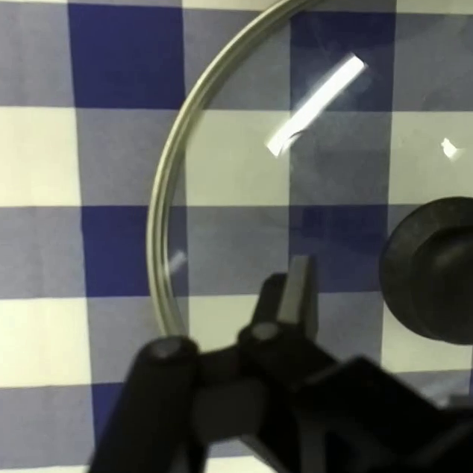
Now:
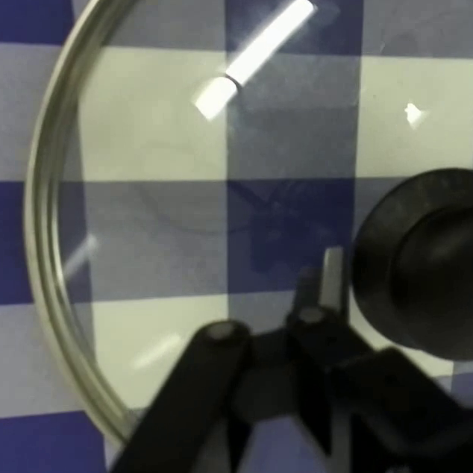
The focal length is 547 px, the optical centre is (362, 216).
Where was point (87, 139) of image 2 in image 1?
[190, 175]
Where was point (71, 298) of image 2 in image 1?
[174, 293]
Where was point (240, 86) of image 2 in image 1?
[297, 135]
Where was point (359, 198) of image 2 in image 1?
[390, 220]
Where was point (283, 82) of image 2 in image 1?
[332, 132]
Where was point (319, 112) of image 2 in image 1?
[359, 154]
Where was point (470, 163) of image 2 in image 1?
out of view
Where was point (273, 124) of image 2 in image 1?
[324, 163]
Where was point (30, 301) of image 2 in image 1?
[147, 294]
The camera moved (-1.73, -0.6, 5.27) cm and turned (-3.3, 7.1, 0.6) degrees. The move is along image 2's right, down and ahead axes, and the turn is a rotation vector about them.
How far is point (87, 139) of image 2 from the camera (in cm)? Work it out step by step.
Same point in image 1: (190, 175)
Lens distortion: small
Without the rotation = (190, 175) rotated by (3.3, -7.1, -0.6) degrees = (110, 143)
Parallax in x = 110 - 87 = 23 px
Pixels from centre = 110 - 362 = -252 px
Depth = (focal length · move right - pixels from centre · move ahead) / parallax = (547 · (-1.73) - (-252) · 5.27) / 23 = (-946.31 - (-1328.04)) / 23 = 381.73 / 23 = 16.6 cm
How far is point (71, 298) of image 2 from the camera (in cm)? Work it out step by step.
Same point in image 1: (174, 293)
Lens distortion: small
Without the rotation = (174, 293) rotated by (3.3, -7.1, -0.6) degrees = (97, 267)
Parallax in y = 267 - 298 = -31 px
Pixels from centre = 267 - 216 = 51 px
Depth = (focal length · move down - pixels from centre · move ahead) / parallax = (547 · (-0.6) - 51 · 5.27) / (-31) = (-328.2 - 268.77) / (-31) = -596.97 / (-31) = 19.3 cm
